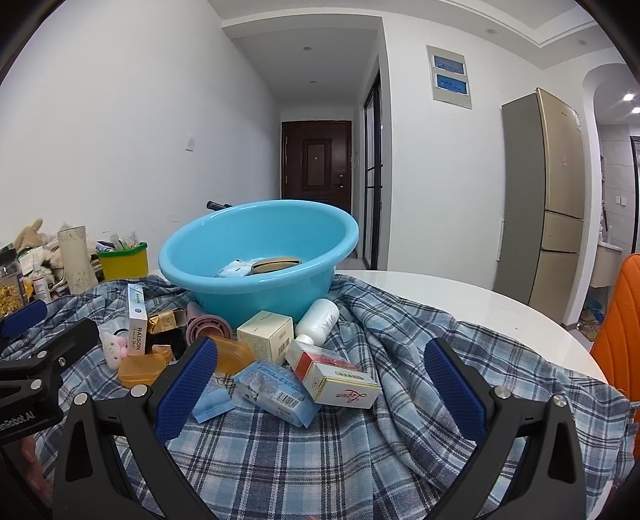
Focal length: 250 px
distance camera to the surface at column 478, row 276 (m): 1.6
distance camera to the surface at column 250, row 282 (m): 0.2
distance camera to the surface at column 265, row 161 (m): 3.0
